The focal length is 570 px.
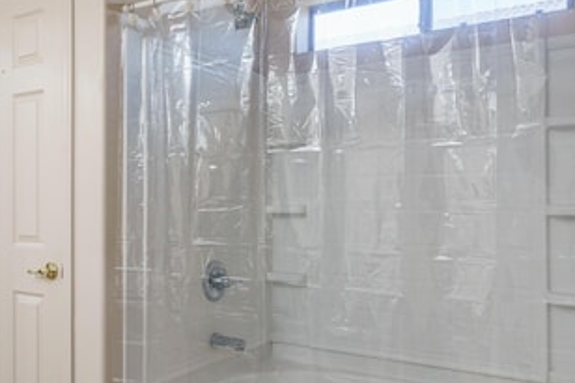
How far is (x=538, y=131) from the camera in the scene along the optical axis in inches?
57.9

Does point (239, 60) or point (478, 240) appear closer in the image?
point (478, 240)

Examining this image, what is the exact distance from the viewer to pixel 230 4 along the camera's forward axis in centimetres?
193

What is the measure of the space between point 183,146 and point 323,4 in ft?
2.28

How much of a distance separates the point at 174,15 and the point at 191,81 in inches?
9.4

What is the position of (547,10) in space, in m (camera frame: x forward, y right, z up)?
(1.45, 0.62, 0.44)

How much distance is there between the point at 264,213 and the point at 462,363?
0.84 meters

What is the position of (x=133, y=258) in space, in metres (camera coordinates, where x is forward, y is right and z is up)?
(2.05, -0.57, -0.25)

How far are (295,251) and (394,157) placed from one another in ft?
1.70

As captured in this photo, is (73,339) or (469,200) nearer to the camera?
(469,200)

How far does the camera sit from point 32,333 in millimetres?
2161

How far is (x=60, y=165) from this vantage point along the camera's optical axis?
81.9 inches

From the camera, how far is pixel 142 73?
2083 mm

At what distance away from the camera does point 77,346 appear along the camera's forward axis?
6.72 ft

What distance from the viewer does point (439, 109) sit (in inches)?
62.1

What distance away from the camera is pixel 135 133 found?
2070 millimetres

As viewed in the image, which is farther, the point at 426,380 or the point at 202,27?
the point at 202,27

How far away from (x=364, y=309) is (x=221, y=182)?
2.23 feet

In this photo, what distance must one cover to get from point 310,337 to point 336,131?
2.34ft

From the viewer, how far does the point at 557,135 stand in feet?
5.14

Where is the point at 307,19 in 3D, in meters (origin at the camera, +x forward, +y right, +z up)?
(1.83, 0.05, 0.55)
